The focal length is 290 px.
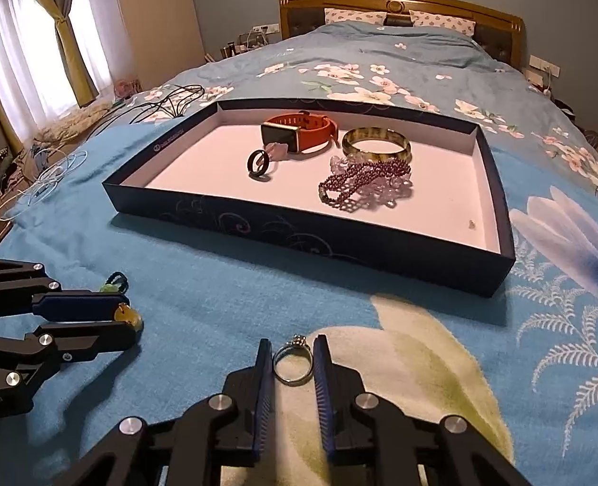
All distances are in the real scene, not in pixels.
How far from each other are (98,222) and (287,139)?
189 mm

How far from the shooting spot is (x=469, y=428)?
2.29 inches

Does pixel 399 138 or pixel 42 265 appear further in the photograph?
pixel 399 138

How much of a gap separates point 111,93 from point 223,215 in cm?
276.6

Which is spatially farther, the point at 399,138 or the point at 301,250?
the point at 399,138

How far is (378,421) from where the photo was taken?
66 mm

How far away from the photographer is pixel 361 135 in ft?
0.873

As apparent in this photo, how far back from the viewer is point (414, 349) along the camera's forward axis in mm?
120

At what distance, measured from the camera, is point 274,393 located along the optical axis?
0.371ft

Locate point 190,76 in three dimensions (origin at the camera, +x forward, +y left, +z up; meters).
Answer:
(1.087, 0.471, 0.759)

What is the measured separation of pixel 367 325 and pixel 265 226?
79 millimetres

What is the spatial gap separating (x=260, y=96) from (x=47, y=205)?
1.488ft

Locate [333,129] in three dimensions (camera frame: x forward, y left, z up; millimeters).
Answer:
(258, -33, 107)

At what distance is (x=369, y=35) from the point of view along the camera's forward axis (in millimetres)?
1428

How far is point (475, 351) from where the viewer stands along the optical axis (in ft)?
0.374

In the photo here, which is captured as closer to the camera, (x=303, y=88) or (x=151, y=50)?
(x=303, y=88)

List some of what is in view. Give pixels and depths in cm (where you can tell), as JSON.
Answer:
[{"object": "bed", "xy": [203, 308], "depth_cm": 14.8}, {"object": "ring", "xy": [294, 365]}, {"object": "tray", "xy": [498, 213], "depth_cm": 15.1}]

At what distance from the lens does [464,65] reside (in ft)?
3.769
